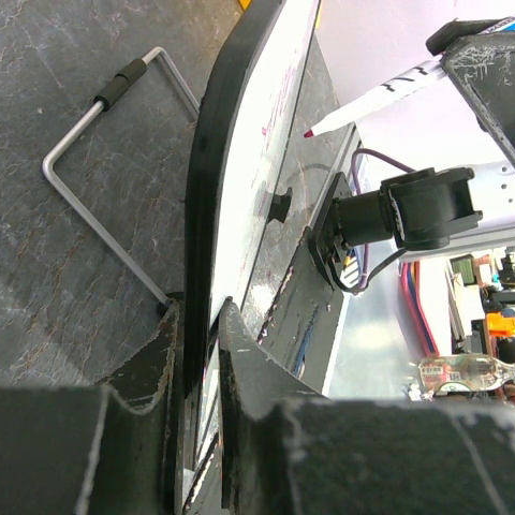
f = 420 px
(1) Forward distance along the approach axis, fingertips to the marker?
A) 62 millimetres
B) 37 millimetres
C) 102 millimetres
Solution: C
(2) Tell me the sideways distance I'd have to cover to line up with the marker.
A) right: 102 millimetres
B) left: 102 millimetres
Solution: A
